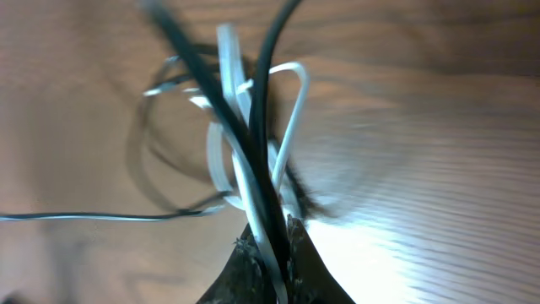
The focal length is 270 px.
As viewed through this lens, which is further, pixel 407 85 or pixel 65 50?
pixel 65 50

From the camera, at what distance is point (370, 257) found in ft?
0.593

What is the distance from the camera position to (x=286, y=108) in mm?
199

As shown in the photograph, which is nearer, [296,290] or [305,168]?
[296,290]

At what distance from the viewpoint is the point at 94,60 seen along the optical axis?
30.8cm

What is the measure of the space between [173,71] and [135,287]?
24.9 centimetres

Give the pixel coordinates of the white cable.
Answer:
(242, 180)

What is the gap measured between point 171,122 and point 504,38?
9.62 inches

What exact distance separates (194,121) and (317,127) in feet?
0.374

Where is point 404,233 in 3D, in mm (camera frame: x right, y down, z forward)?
(85, 51, 169)

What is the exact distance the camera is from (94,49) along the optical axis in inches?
12.05

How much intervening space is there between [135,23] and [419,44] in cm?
25.4

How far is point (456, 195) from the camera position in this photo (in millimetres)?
154

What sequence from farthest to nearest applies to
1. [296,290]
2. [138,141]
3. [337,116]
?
[138,141] > [337,116] > [296,290]

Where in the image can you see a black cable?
(262, 94)

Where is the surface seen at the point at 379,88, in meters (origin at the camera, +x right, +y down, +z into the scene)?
(0.069, -0.038, 0.168)

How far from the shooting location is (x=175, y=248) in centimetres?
27.4

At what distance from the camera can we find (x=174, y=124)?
257mm

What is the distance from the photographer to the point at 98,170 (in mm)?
327
